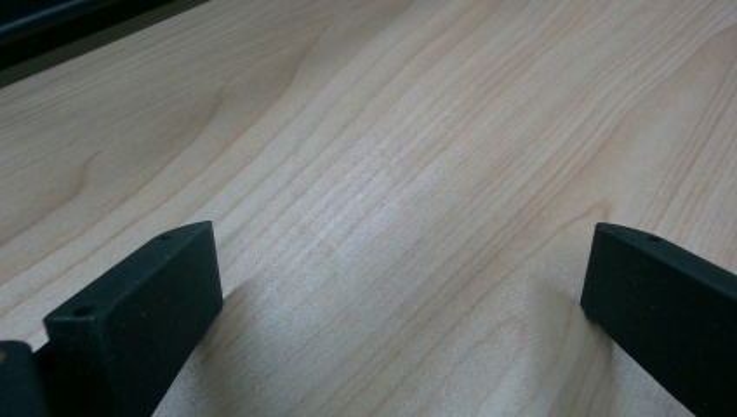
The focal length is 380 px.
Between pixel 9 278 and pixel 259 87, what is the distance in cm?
7.5

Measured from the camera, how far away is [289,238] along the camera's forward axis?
85 millimetres

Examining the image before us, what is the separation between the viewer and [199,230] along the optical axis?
0.205 ft

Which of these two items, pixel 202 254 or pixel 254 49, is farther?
pixel 254 49

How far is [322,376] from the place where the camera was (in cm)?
6.9

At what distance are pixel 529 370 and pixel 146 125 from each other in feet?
0.365

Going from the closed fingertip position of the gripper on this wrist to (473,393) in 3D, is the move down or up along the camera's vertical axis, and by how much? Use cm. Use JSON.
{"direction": "down", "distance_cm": 2.6}

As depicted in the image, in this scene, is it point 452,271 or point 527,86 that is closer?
point 452,271

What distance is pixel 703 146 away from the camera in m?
0.104

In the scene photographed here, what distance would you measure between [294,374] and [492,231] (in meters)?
0.052

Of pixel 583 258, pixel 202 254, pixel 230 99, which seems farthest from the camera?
pixel 230 99

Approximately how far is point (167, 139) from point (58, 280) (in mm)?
42

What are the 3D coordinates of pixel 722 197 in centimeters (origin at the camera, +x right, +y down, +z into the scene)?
(8.9, -0.3, 9.4)

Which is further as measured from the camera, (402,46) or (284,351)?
(402,46)

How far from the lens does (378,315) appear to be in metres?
0.076

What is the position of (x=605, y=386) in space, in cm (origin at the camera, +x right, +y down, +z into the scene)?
(4.4, 3.3, 6.9)

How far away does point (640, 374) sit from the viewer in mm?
71

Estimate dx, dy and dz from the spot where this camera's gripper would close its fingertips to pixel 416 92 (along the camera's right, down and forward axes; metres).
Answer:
(0.005, -0.042, 0.000)

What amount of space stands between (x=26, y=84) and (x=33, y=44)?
0.015m

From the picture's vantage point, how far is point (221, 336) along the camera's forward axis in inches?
2.86

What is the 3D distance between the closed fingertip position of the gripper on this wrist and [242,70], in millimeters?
71

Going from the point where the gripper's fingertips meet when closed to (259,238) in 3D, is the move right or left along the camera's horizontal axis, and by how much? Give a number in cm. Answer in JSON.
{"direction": "left", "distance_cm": 3.4}

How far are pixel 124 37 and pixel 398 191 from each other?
4.35 inches

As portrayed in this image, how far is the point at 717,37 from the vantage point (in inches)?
5.30

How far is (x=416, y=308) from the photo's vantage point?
0.251ft

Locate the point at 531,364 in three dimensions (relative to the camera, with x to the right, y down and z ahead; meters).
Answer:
(0.031, 0.029, 0.071)

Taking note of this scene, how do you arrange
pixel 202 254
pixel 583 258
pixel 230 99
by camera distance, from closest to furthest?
pixel 202 254 < pixel 583 258 < pixel 230 99
